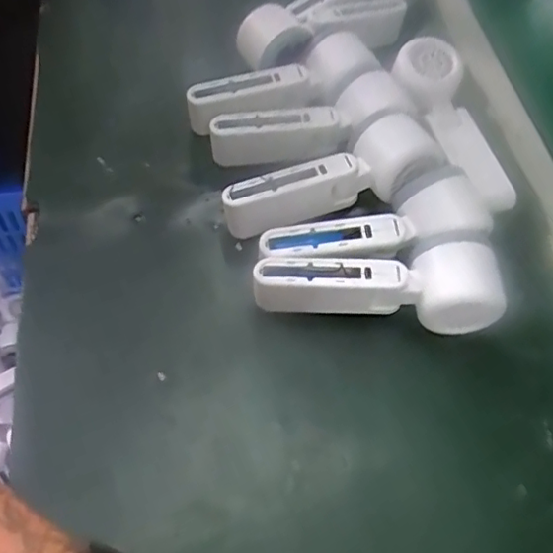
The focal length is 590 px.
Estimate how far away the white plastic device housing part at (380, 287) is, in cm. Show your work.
Endpoints: (257, 304), (502, 283)
Physical size ≈ 16.9 cm
Size in the image = √((502 - 257)² + (304 - 283)²) = 246 px
Distance from the camera = focal length · physical size / size in the image = 590 · 16.9 / 246 = 40.5 cm
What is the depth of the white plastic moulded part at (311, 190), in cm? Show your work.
Endpoints: (225, 219), (380, 173)
Physical size ≈ 12.0 cm
Size in the image = √((380 - 225)² + (219 - 173)²) = 162 px
Distance from the camera = focal length · physical size / size in the image = 590 · 12.0 / 162 = 43.7 cm
